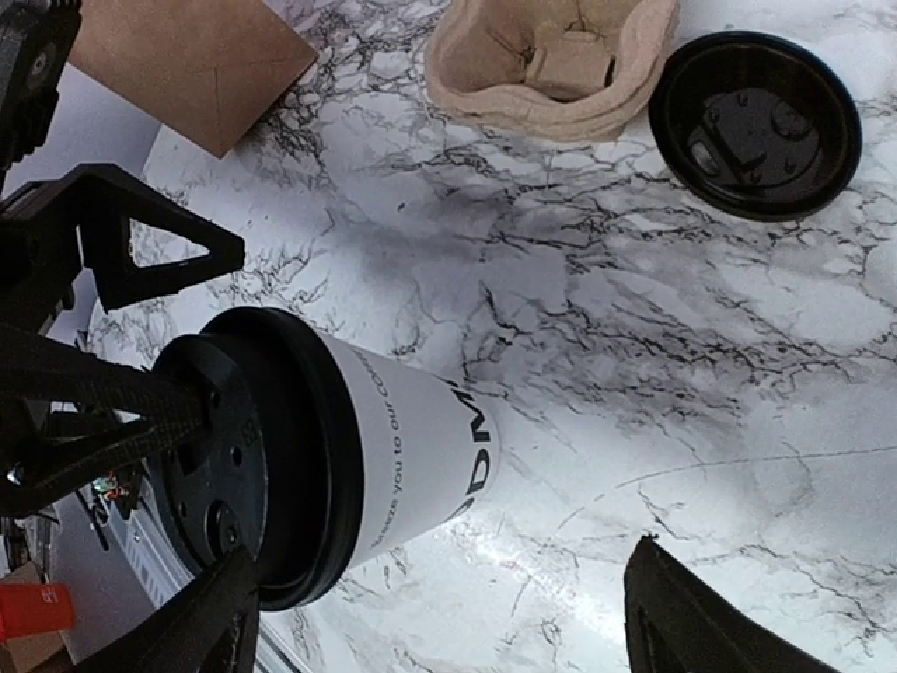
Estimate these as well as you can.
[request] Were the photo reflected across its vertical midline, where would the black lid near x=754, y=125 end up, left or right?
[reply] left
[request] If a perception system reported the black lid's side relative to the gripper in the camera view without error, which side would it report, left or right?
[reply] right
[request] For someone facing the lens head-on, which arm, right or left, could reach the brown paper bag near x=203, y=66 without crossing their body?
[reply] right
